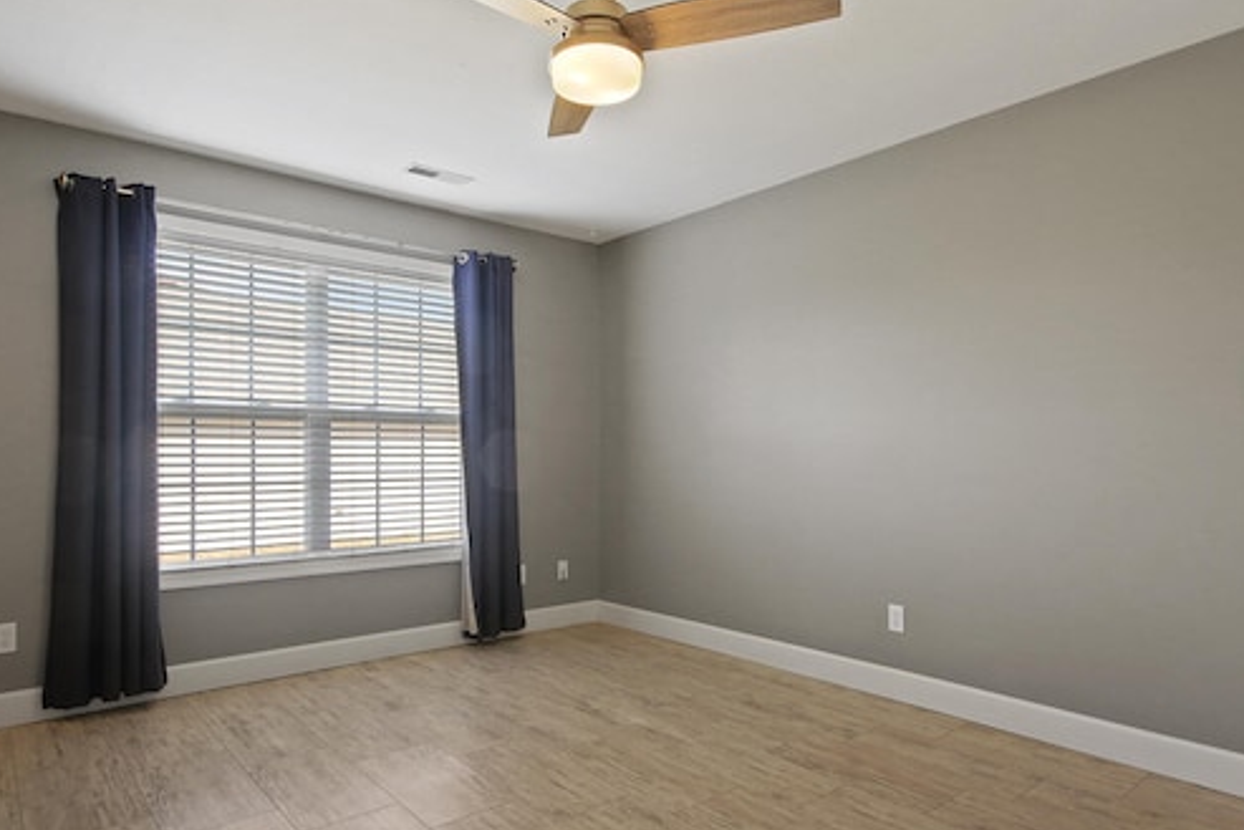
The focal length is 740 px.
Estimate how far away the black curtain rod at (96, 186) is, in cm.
321.7
